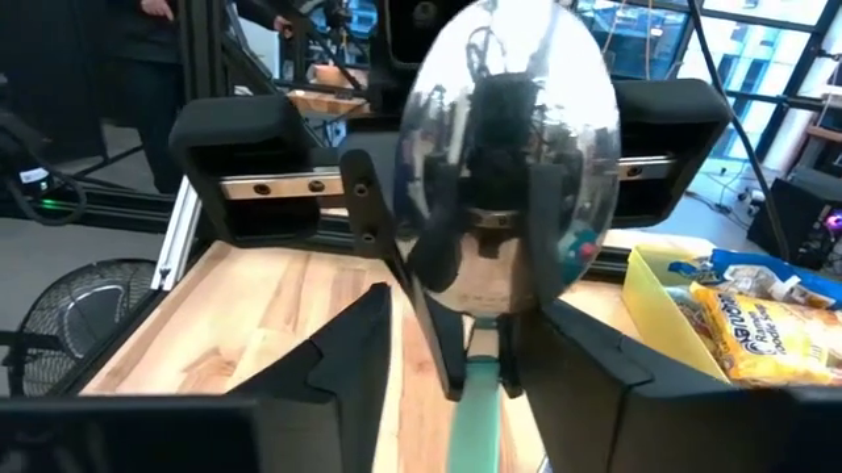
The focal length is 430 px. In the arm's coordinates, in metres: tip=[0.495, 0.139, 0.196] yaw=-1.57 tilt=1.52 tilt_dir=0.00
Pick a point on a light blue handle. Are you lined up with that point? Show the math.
Light blue handle: pixel (475, 428)
Spot straight below the gripper: (454, 344)
Gap right in the picture ≈ 0.006 m
Gap up in the picture ≈ -0.014 m
Picture right, in the arm's axes = (cos(yaw), sin(yaw)) = (cos(-1.57), sin(-1.57)) = (0.001, -1.000)
Picture up, in the arm's axes = (-sin(yaw), cos(yaw)) = (1.000, 0.001)
Move = gap right × picture right + gap up × picture up = 0.006 × (0.001, -1.000) + (-0.014) × (1.000, 0.001) = (-0.014, -0.006) m
Target = tip + move = (0.495, 0.139) + (-0.014, -0.006) = (0.481, 0.133) m
Distance to move = √((-0.014)² + (-0.006)²) = 0.015 m
Lined up (within 0.02 m)? 0.015 < 0.02, so yes
